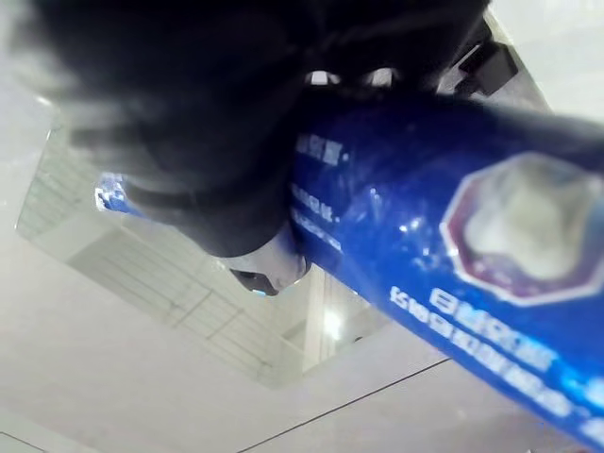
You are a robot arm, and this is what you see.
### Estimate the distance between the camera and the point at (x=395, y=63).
The camera is separated from the point at (x=395, y=63) by 63mm.

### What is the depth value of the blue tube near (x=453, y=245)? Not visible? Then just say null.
In this image, the depth of the blue tube near (x=453, y=245) is roughly 56mm.

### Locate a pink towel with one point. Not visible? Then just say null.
null

